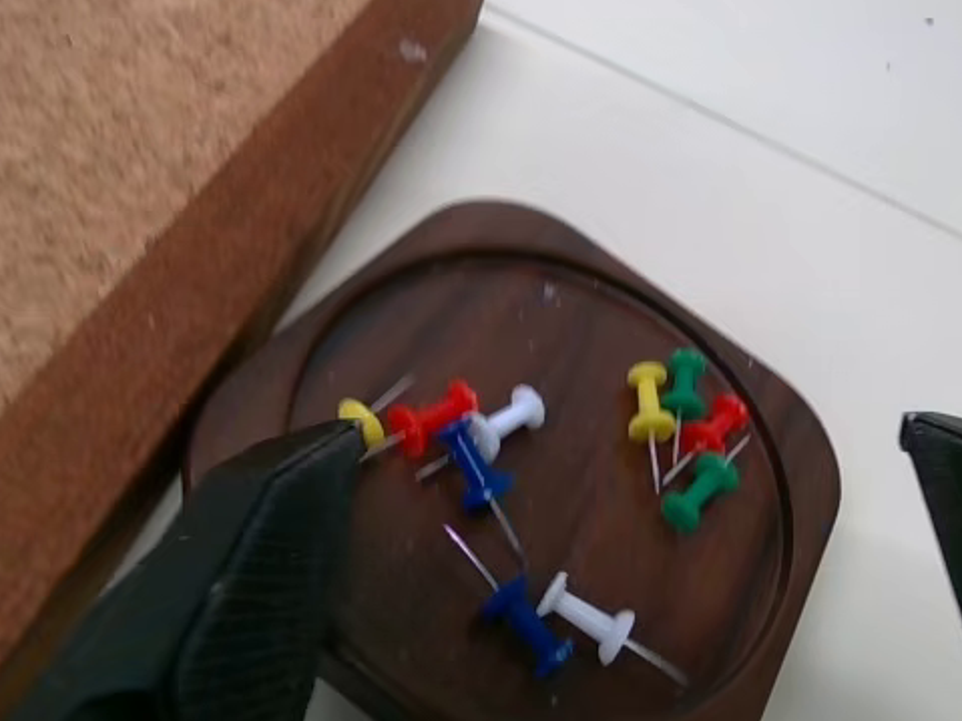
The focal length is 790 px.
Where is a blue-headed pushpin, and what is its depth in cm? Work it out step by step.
Pixel: (509, 607)
Endpoints: (449, 526), (555, 667)
Size in the image = sqrt((555 - 449)^2 + (667 - 526)^2) = 176 px
Real size: about 2.5 cm
Distance = focal length * real size / size in the image = 790 * 2.5 / 176 = 11.2 cm
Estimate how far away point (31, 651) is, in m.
0.087
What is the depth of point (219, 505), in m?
0.072
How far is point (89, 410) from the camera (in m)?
0.101
